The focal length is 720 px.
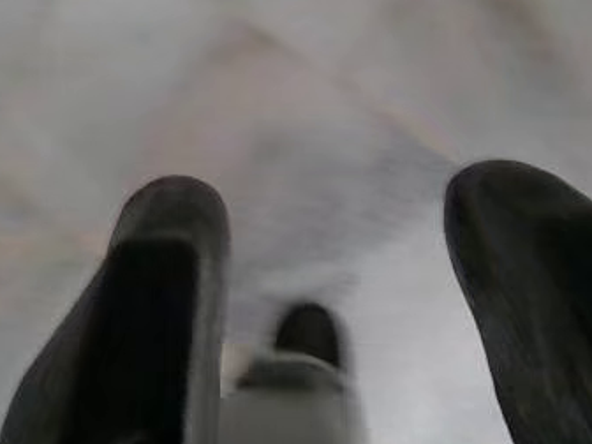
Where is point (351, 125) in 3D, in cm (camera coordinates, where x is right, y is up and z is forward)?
(5.0, 8.8, 64.9)

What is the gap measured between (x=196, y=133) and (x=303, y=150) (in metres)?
0.10

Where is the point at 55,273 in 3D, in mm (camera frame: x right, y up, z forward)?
(-218, -47, 640)

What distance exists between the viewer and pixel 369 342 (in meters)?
0.65

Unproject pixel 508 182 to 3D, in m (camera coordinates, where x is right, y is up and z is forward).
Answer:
(0.027, 0.005, 0.094)

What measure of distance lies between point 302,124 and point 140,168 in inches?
6.03

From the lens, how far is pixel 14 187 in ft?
2.10

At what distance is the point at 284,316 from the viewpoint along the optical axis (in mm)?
646

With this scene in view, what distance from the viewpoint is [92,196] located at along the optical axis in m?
0.64

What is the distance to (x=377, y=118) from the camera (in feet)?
2.13

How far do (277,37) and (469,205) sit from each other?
1.890ft

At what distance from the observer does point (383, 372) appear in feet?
2.13

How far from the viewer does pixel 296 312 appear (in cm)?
64.7

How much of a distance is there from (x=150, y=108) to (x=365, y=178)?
206 millimetres

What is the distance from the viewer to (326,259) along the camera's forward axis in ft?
2.13

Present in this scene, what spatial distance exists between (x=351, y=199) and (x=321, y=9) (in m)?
0.18

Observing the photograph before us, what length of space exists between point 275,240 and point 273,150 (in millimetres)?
81

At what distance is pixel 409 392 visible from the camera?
2.135 feet
